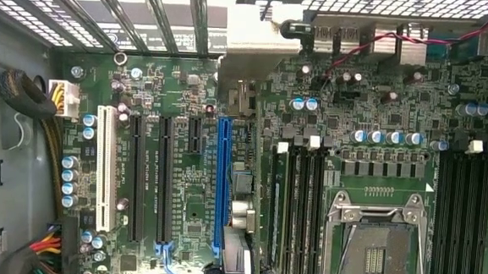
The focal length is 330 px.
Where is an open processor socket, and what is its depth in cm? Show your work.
Position in the image: (375, 260)
Endpoints: (323, 252), (422, 255)
Size in pixels = √((422 − 323)² + (255 − 252)²) = 99 px
Real size ≈ 7.5 cm
Depth = focal length × real size ÷ size in pixels = 330 × 7.5 ÷ 99 = 25.0 cm
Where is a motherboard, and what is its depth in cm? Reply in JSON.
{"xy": [181, 238], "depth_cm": 24.3}
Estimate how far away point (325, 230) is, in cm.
24.4
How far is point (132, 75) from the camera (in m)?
0.233
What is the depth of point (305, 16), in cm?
20.3
